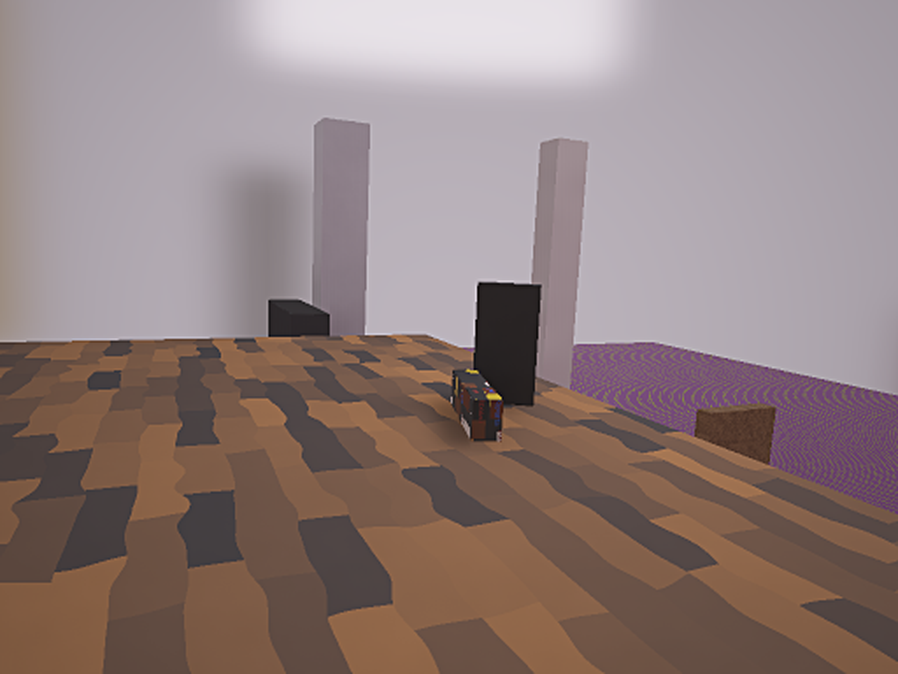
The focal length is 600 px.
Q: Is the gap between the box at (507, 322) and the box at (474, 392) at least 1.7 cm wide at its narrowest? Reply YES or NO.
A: NO
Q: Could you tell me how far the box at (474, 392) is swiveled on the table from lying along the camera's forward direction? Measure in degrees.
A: 8
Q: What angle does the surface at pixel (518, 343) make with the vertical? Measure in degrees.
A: 0
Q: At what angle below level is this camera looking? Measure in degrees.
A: 8
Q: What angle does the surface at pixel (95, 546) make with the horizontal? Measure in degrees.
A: 0
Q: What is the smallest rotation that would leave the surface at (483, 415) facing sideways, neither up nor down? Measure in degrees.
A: 0
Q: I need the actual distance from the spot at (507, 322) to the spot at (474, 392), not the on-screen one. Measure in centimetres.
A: 10.8
